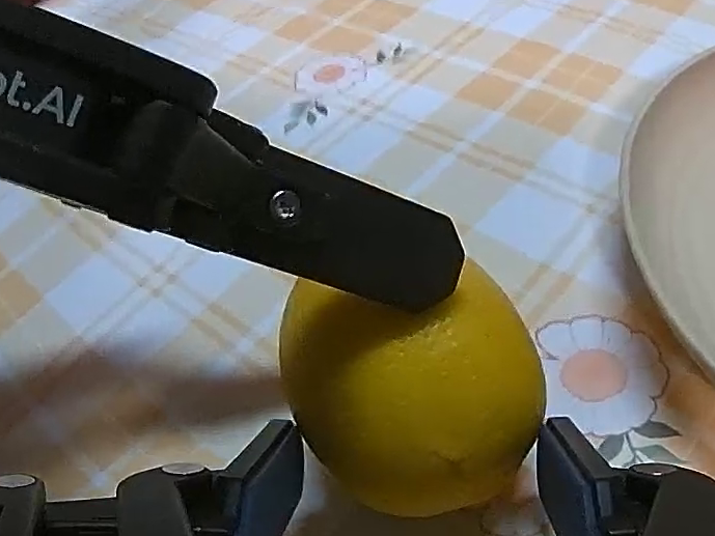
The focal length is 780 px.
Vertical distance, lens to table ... 173 millimetres
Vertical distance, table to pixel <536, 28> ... 0 millimetres
